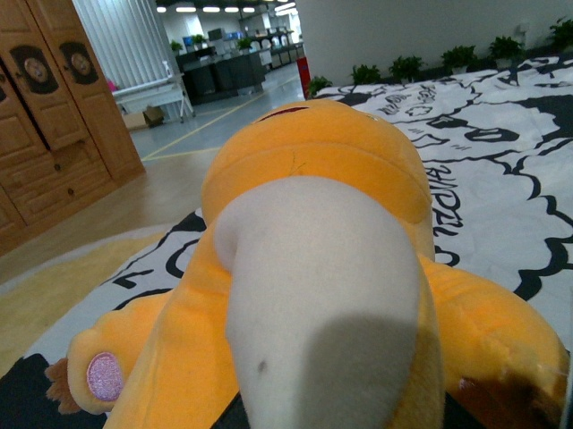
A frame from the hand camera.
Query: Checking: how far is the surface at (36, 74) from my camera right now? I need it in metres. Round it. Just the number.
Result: 2.56
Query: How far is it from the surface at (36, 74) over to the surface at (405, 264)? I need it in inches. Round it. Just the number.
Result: 128
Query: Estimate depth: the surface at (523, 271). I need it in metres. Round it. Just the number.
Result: 0.32
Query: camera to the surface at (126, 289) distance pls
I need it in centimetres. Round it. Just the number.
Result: 41
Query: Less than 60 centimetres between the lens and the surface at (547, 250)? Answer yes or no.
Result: Yes
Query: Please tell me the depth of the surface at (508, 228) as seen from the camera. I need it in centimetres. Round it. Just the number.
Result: 38
